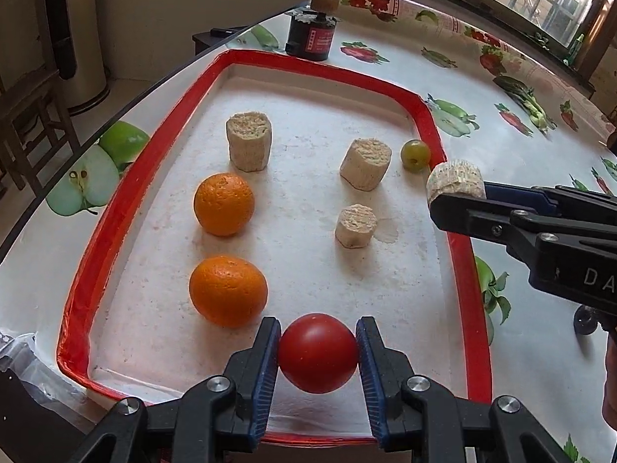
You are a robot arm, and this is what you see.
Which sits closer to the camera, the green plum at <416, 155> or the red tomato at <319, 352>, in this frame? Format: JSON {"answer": "red tomato"}
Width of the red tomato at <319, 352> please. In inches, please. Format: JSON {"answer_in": 1.2}
